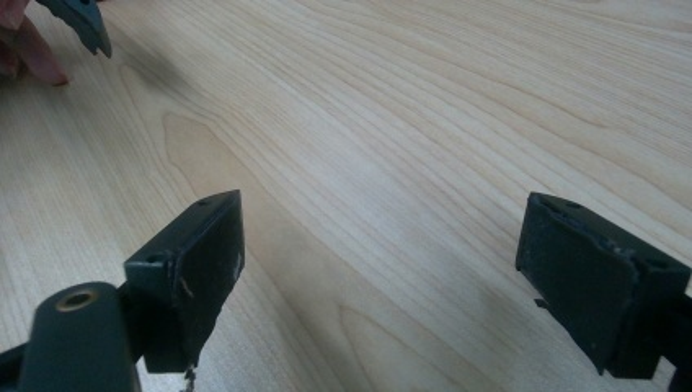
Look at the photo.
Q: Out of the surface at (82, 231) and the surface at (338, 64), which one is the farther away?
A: the surface at (338, 64)
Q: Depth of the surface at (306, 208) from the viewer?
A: ~134 mm
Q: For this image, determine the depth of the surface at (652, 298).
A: ~60 mm
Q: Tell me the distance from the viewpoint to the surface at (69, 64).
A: ~204 mm
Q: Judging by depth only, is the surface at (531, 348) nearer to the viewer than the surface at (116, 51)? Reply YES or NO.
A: YES
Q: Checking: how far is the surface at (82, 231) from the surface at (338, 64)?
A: ~136 mm
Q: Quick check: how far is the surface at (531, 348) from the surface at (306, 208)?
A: ~85 mm
